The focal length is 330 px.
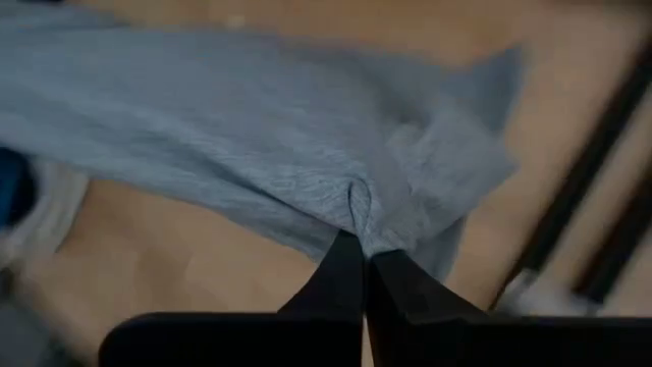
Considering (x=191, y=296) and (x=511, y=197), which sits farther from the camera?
(x=191, y=296)

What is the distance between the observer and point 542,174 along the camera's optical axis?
34.2 cm

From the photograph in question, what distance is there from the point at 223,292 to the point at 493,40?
453mm

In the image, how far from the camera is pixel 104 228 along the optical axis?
52.1 cm

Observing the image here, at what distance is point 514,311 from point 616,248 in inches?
4.36

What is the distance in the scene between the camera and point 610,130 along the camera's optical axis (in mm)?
326

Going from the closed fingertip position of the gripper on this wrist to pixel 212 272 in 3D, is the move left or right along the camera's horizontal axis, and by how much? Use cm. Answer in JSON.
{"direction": "left", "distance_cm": 16.8}

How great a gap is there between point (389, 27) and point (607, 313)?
1.237ft

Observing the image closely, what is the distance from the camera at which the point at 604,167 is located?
32.4 centimetres

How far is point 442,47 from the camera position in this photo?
38.5 centimetres

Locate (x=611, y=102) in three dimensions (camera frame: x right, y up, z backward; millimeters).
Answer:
(284, 83, -328)

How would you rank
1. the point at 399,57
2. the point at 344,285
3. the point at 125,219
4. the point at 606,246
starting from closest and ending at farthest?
1. the point at 344,285
2. the point at 606,246
3. the point at 399,57
4. the point at 125,219

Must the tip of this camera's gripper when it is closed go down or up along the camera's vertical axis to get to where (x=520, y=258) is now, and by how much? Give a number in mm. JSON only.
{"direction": "down", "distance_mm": 57}

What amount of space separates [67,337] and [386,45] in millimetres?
651

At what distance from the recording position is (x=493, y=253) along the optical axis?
0.350 meters

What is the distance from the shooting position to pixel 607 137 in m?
0.327

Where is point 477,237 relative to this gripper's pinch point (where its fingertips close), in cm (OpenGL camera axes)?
(15.1, -3.7, -24.7)

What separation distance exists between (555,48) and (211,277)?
495mm

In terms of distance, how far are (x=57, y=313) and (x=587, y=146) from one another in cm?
77.4

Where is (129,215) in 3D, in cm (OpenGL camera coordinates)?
(-30.4, -4.6, -50.6)

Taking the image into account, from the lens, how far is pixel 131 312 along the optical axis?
1.608 ft

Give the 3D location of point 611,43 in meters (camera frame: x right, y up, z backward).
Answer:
(0.288, 0.144, -0.333)

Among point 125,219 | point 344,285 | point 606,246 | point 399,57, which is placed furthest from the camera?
point 125,219

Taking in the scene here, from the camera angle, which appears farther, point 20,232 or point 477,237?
point 20,232

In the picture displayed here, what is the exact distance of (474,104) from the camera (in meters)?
0.367

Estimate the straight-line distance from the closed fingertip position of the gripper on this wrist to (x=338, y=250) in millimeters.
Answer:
24

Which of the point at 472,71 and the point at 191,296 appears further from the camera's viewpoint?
the point at 191,296
